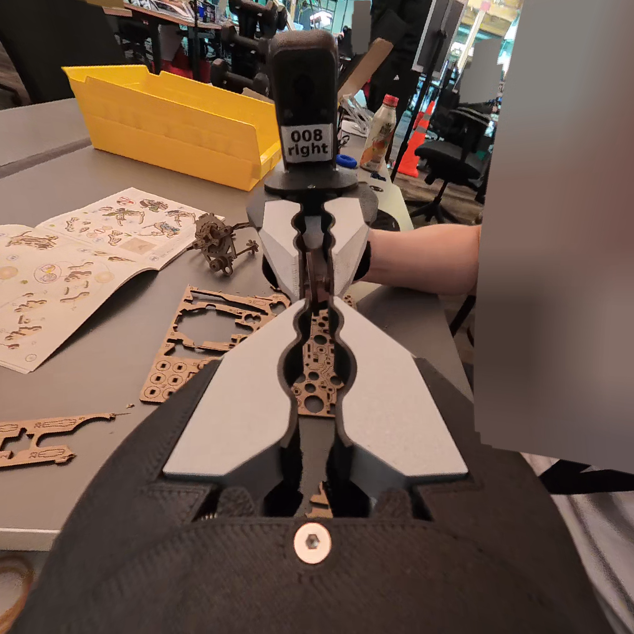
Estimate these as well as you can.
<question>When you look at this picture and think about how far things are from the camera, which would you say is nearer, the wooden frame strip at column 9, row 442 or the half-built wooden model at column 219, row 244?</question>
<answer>wooden frame strip</answer>
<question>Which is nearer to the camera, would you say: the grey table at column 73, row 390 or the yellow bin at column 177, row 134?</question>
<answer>grey table</answer>
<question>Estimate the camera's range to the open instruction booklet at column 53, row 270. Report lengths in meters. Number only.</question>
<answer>0.276</answer>
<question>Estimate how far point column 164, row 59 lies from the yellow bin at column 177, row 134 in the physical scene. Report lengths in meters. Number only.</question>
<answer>4.403</answer>
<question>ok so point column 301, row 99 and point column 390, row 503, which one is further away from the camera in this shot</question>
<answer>point column 301, row 99</answer>
